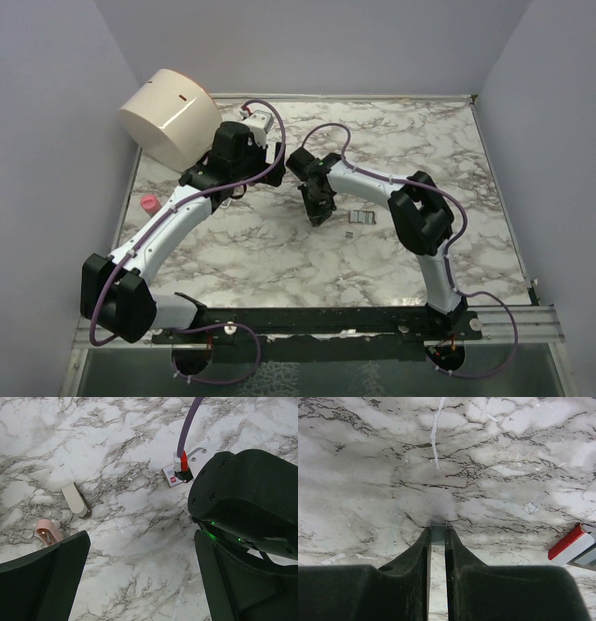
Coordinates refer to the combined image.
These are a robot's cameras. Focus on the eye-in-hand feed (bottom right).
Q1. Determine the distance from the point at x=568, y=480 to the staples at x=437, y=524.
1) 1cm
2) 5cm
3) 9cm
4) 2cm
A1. 3)

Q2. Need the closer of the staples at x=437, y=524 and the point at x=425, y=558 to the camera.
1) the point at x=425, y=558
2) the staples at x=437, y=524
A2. 1)

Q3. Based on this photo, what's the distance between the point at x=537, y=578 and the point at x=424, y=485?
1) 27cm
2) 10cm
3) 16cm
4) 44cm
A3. 2)

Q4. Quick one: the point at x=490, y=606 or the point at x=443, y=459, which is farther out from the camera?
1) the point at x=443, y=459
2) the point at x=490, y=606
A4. 1)

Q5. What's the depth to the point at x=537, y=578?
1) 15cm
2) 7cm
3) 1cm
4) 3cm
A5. 4)

